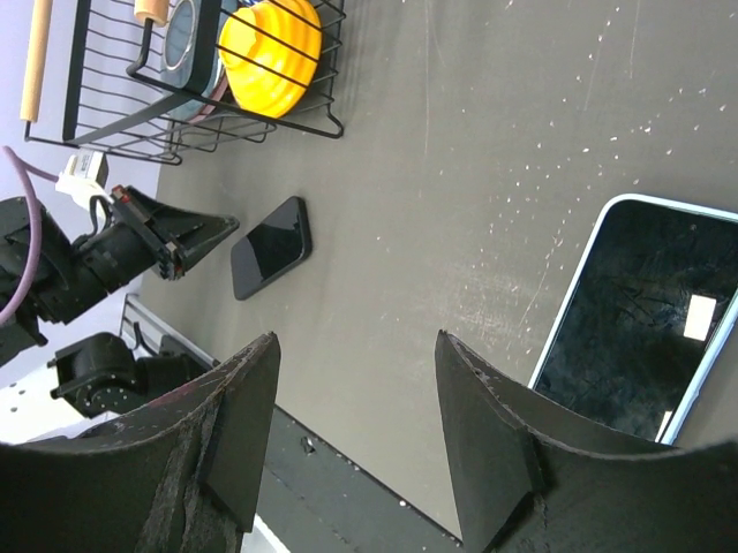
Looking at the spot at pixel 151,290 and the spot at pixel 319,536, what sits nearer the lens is the spot at pixel 319,536.
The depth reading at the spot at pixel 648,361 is 9 in.
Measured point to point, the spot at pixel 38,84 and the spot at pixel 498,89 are 24 in apart.
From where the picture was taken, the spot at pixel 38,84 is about 23 in away.
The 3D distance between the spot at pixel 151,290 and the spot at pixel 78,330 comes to 7 in.
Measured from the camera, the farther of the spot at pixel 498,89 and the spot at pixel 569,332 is the spot at pixel 498,89.
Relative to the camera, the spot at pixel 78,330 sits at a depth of 31 in.
